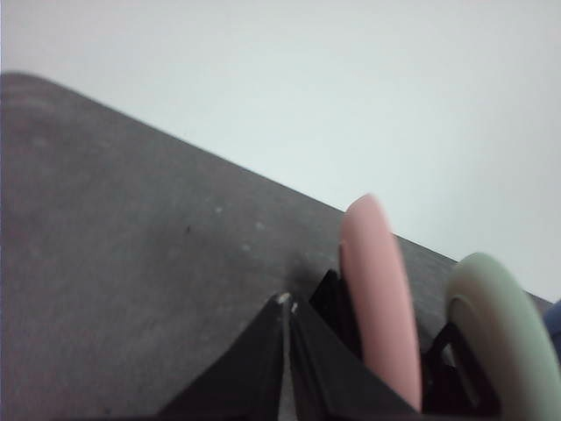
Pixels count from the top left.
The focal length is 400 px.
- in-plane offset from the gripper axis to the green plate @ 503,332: 17 centimetres right, 14 centimetres down
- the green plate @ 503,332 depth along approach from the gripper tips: 16 centimetres
